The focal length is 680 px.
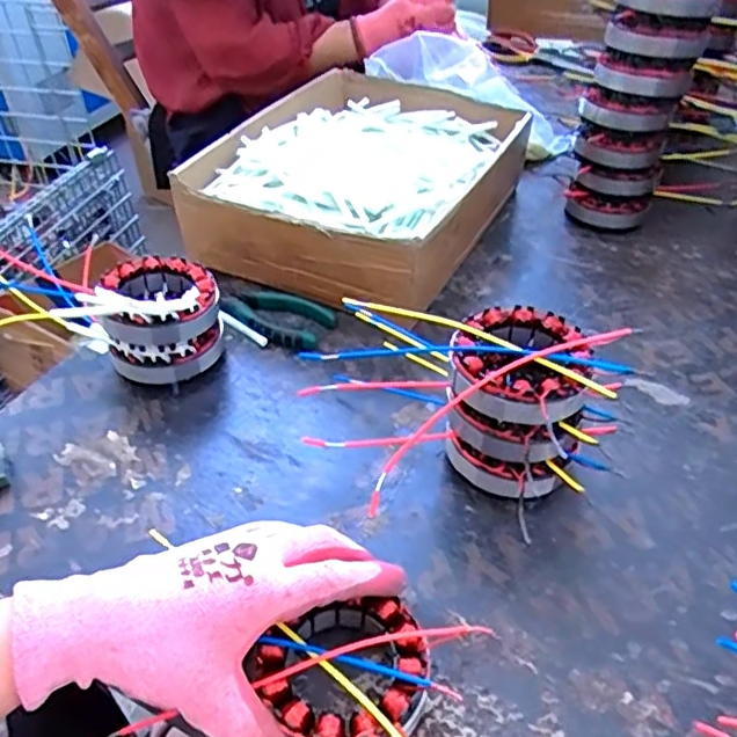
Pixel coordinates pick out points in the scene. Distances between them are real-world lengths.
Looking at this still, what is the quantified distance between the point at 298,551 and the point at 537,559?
0.160m

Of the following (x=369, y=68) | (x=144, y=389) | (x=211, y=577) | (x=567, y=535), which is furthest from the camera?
(x=369, y=68)

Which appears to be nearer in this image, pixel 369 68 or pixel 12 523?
pixel 12 523

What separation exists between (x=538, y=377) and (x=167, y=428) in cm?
26.8

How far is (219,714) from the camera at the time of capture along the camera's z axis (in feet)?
0.989

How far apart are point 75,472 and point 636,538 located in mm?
371

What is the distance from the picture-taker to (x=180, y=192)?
58.0 cm

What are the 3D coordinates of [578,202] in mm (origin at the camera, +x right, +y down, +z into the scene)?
(218, -172, 707)

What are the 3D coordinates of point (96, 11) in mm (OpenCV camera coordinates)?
(-446, -587, 1120)

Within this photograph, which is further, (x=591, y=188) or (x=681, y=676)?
(x=591, y=188)

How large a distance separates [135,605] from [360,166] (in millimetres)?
448

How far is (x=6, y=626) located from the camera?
28.3cm

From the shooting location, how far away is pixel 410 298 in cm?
55.8

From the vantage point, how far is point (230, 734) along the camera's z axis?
0.994 feet

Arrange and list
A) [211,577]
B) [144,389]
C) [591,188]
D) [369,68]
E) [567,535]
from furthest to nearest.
[369,68], [591,188], [144,389], [567,535], [211,577]

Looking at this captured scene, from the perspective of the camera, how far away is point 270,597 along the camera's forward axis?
1.040ft

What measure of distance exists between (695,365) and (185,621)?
448 millimetres

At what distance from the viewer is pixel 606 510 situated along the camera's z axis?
0.445 meters

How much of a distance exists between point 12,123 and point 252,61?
701 mm

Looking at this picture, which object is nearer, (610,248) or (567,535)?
(567,535)

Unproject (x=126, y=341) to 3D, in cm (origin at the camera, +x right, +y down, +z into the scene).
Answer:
(-17.3, -2.0, 48.9)

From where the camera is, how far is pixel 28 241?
3.893 feet

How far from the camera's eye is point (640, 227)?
72.2 cm
